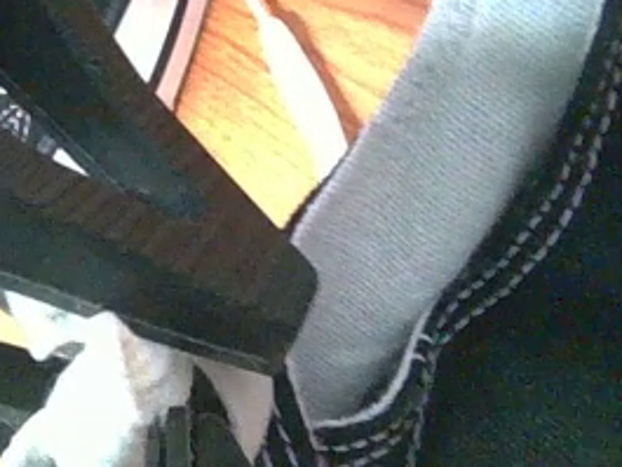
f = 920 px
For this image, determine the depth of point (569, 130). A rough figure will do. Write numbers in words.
Four inches
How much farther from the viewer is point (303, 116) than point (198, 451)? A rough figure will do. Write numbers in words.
Five inches
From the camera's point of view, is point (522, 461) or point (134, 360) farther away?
Point (522, 461)
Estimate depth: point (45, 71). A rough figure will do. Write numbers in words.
Four inches
